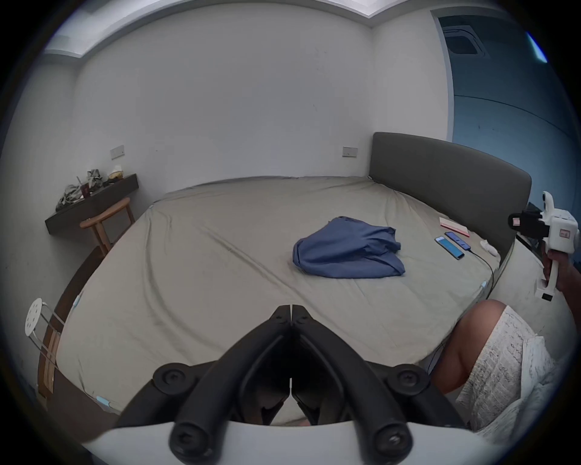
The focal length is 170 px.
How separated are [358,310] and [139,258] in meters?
0.741

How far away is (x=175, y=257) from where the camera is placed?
1.656 feet

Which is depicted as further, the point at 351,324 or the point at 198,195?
the point at 198,195

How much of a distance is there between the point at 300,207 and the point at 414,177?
3.179 ft

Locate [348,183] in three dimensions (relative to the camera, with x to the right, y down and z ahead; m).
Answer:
(0.482, -0.412, 1.339)

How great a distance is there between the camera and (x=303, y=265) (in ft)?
1.465

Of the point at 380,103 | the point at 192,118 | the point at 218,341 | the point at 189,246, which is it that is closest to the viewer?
the point at 218,341

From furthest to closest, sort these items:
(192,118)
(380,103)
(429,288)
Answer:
(380,103), (192,118), (429,288)

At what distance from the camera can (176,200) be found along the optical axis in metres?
1.010

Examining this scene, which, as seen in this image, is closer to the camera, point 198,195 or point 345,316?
point 345,316

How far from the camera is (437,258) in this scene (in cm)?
50.3

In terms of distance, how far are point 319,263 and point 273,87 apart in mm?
1395

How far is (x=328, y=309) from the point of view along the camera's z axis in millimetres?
362

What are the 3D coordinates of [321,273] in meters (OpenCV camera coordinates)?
(0.083, 0.110, 0.453)

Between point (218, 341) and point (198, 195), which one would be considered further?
point (198, 195)

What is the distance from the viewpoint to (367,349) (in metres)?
0.271

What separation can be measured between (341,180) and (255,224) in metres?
1.016

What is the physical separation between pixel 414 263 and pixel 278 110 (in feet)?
4.570

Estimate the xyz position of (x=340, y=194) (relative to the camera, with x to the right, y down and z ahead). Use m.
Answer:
(0.328, -0.255, 1.082)

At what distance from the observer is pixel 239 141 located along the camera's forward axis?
1.217 m

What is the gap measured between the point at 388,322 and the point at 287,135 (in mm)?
1433

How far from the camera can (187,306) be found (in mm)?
348

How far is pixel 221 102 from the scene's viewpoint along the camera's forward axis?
1013mm
